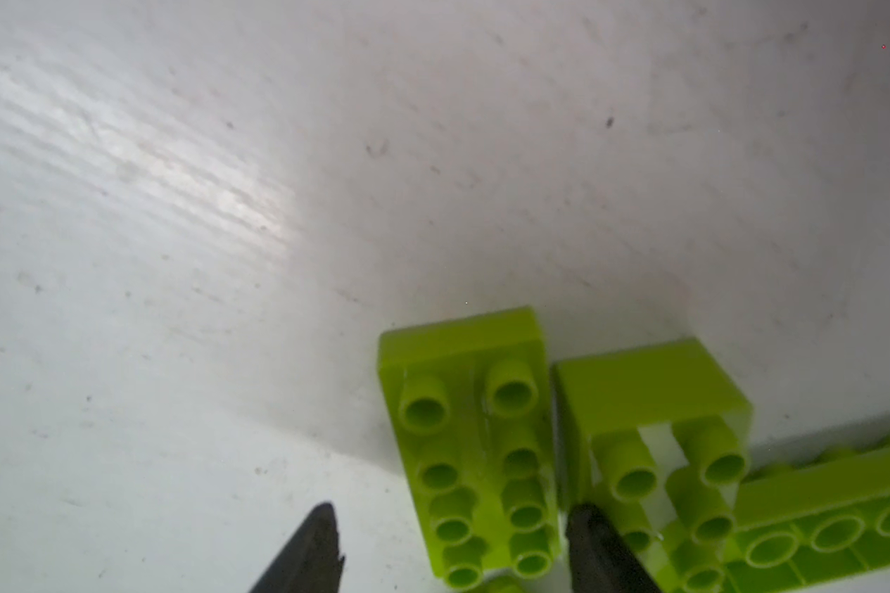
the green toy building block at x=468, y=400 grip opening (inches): 1.2
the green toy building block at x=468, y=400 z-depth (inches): 3.6
